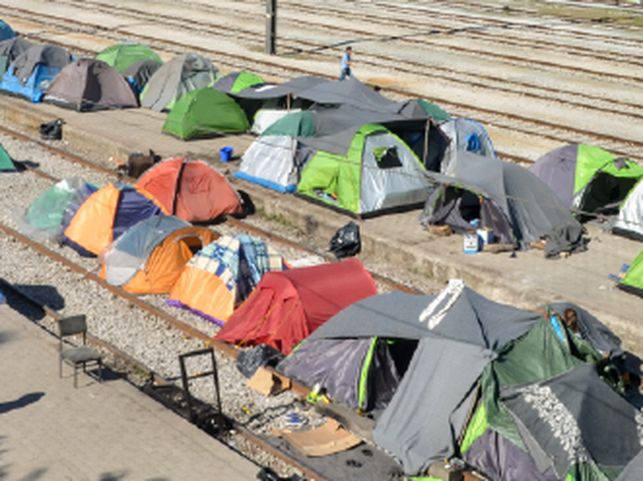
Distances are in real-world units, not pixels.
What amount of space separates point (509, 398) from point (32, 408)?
5.15 metres

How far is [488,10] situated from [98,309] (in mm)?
35285

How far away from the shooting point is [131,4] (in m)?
48.5

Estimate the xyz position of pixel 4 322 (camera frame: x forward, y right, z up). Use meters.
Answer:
(15.95, -4.13, -1.06)

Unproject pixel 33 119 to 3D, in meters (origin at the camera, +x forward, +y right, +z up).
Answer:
(27.47, -6.56, 2.77)

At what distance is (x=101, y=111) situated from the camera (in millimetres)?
27939

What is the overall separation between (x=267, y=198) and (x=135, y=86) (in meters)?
9.05

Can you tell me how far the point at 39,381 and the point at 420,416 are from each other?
14.7 feet

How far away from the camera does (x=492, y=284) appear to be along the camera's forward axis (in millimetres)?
17553

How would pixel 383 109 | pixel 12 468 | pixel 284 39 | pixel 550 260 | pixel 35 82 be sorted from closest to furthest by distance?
pixel 12 468 < pixel 550 260 < pixel 383 109 < pixel 35 82 < pixel 284 39

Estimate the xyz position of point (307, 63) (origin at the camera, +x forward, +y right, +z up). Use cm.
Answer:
(3535, -40, 521)

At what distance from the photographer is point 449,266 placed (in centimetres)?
1804

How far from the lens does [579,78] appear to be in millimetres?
34000

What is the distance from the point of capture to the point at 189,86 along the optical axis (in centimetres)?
2810

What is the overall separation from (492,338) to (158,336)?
4.96 m

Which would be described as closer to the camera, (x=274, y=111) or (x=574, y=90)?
(x=274, y=111)

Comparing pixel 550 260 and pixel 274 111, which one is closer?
pixel 550 260

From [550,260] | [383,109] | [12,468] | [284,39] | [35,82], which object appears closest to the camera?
[12,468]

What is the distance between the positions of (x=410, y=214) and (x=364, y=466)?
8.63 metres

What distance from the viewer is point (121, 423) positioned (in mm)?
13139

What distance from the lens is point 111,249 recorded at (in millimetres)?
17575

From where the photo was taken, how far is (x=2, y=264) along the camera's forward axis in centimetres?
1837
